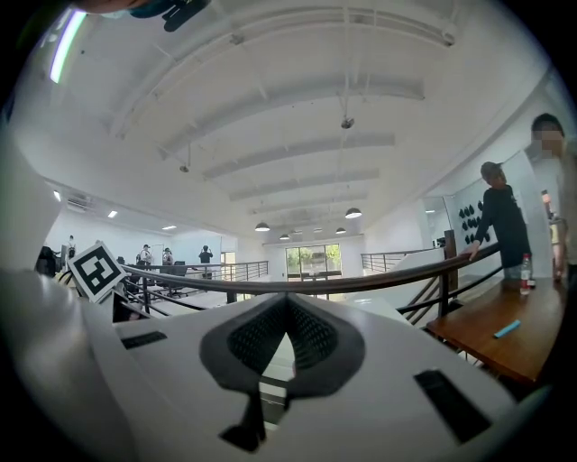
(1) How much distance separates the camera from the spot at pixel (276,248)? Give it in m.
Solution: Roughly 6.38m.
(2) Tell me the distance between the camera and the spot at pixel (331,245). Give it in m.
Solution: Roughly 6.03m.
(3) The spot at pixel (229,163) is it farther from camera than the spot at pixel (194,128)? Write 1 for yes and 0 for no.
Solution: 1
